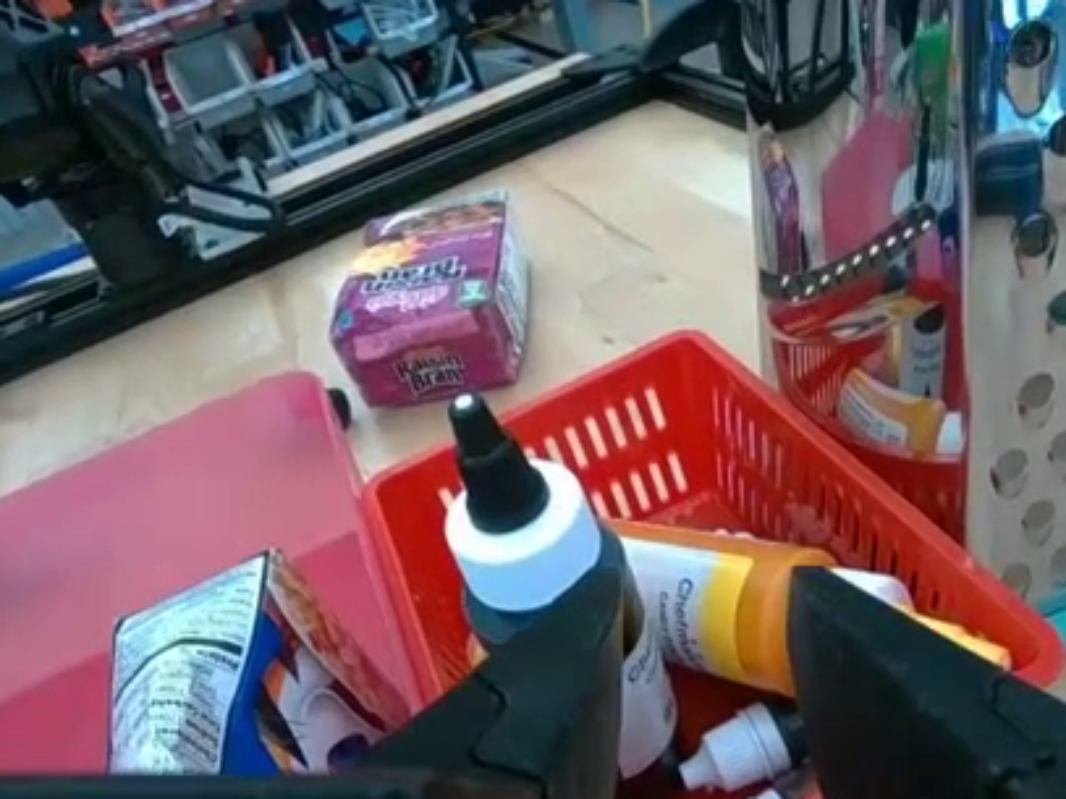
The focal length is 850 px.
Straight-line distance, the white cap at x=739, y=755 to the red basket at x=687, y=446: 10 centimetres.
The depth of the white cap at x=739, y=755 is 20 centimetres.
By my estimate, the red basket at x=687, y=446 is 27 centimetres from the camera.
